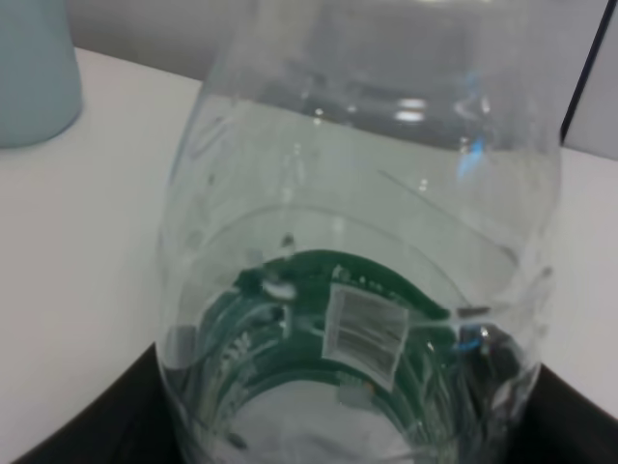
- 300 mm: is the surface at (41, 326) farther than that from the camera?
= No.
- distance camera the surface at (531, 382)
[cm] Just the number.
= 11.7
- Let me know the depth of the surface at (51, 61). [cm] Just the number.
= 28.7
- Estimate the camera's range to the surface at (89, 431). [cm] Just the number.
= 10.1
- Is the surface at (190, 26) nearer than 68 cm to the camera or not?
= Yes.
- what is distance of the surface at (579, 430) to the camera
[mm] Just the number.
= 100
